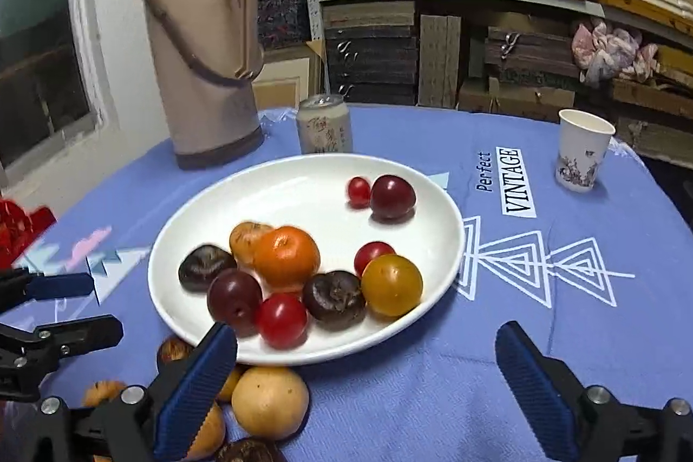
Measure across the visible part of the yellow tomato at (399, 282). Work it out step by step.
True span ≈ 3.7 cm
Opposite edges: (362, 293), (421, 276)
Apparent span = √((421 - 362)² + (293 - 276)²) = 61 px
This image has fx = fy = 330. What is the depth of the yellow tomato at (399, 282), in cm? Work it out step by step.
Depth = focal length × true span / apparent span = 330 × 3.7 / 61 = 20.0 cm
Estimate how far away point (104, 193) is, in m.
0.426
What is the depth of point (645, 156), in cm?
93.0
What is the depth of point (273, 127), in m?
0.558
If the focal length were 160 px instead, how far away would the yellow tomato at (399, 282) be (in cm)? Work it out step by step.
Depth = focal length × true span / apparent span = 160 × 3.7 / 61 = 9.7 cm
